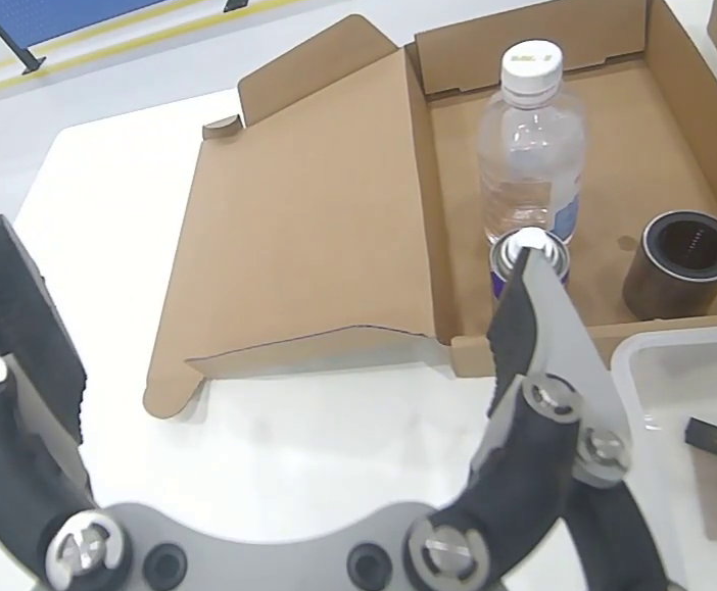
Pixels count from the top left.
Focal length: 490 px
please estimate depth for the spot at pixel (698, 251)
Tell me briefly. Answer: 33.5 centimeters or so.
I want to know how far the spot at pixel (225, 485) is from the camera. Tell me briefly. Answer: Estimated at 39.0 centimeters.
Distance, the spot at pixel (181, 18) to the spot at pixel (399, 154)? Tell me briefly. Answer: 254.4 centimeters or so.
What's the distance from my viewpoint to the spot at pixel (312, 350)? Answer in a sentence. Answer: The camera is 34.4 centimeters from the spot at pixel (312, 350).
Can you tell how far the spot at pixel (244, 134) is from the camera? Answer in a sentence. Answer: It's roughly 54.4 centimeters from the lens.
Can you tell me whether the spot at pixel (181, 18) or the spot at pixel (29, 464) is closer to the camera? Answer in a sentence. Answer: The spot at pixel (29, 464) is closest.
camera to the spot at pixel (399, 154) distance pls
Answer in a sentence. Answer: That's 41.7 centimeters.
